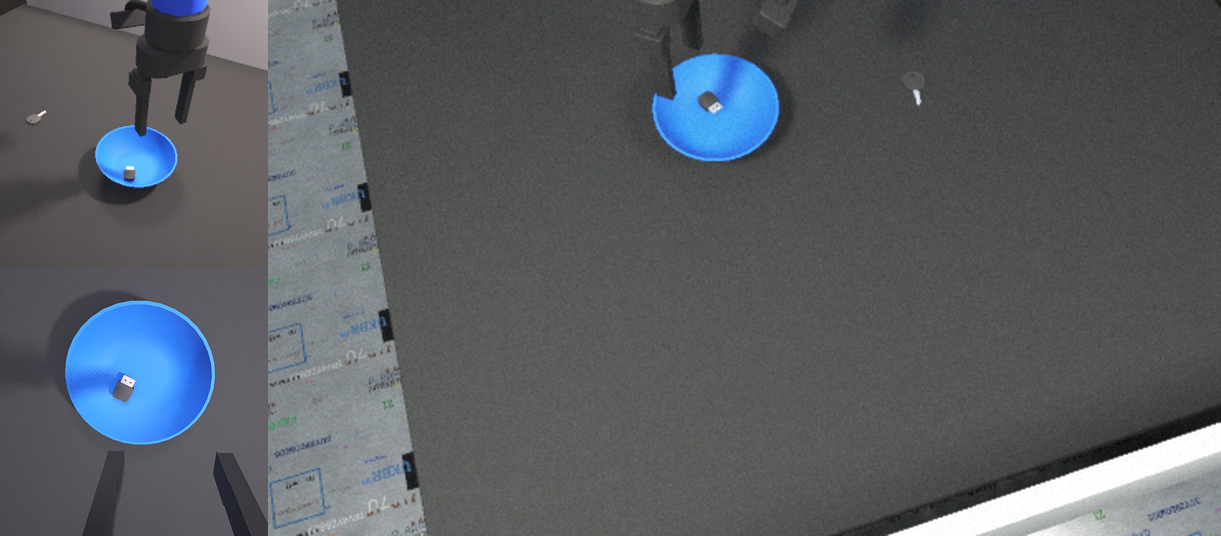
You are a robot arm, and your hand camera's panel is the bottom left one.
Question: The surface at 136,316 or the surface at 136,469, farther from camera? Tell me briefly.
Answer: Probably the surface at 136,469.

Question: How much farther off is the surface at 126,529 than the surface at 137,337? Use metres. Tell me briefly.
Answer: It's 0.126 m deeper.

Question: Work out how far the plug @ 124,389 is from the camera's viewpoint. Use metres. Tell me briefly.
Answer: I'd estimate 0.238 m.

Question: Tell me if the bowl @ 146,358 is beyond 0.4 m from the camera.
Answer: no

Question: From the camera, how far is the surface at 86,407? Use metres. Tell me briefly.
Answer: Maybe 0.233 m.

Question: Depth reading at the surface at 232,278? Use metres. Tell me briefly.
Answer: Approximately 0.203 m.

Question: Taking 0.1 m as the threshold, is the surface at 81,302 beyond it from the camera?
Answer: yes

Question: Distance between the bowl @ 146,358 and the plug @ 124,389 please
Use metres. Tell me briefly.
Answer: It comes to 0.042 m.

